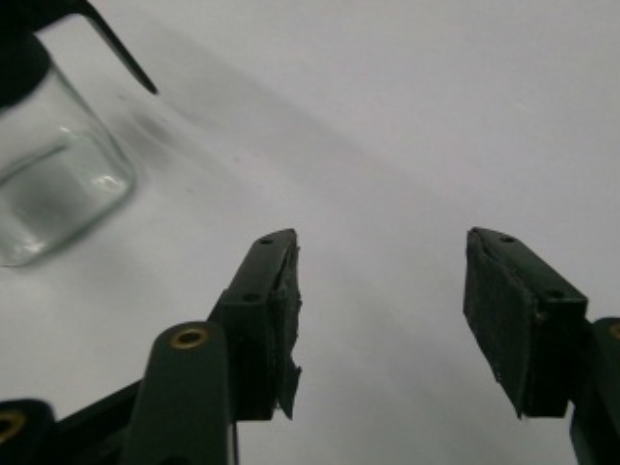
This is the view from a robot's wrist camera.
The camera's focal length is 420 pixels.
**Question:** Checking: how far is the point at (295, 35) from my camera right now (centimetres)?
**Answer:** about 26.2 centimetres

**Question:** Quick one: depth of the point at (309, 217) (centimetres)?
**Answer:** about 19.3 centimetres

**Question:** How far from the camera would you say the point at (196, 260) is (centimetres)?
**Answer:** about 18.9 centimetres

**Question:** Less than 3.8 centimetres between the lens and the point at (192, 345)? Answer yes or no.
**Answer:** no

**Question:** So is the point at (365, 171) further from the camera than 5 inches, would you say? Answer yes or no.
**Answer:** yes

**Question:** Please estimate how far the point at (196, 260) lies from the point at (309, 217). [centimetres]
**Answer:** about 5.3 centimetres

